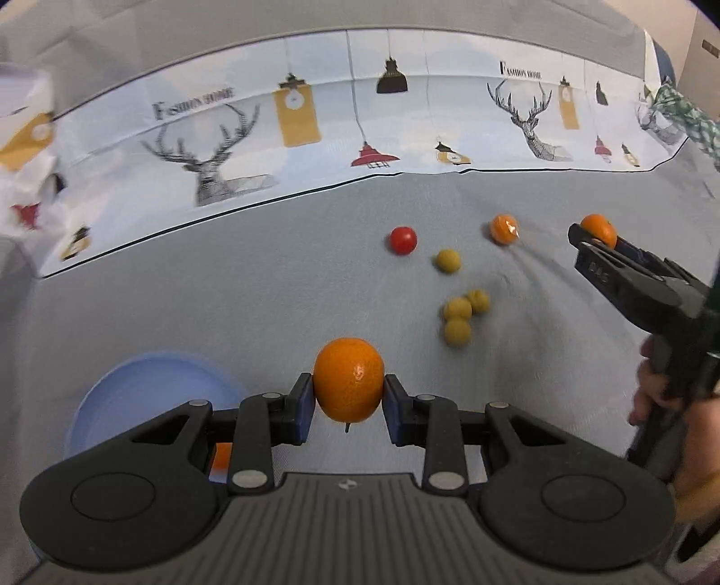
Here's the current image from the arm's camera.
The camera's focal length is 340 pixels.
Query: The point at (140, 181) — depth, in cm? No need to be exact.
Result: 43 cm
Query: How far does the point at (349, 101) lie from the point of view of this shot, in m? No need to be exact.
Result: 0.47 m
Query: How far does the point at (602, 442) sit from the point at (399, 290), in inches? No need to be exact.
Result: 11 in
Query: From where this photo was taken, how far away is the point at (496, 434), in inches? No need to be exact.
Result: 3 in
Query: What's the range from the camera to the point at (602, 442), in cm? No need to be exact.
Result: 24 cm
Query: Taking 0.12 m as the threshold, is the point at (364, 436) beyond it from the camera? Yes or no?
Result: yes
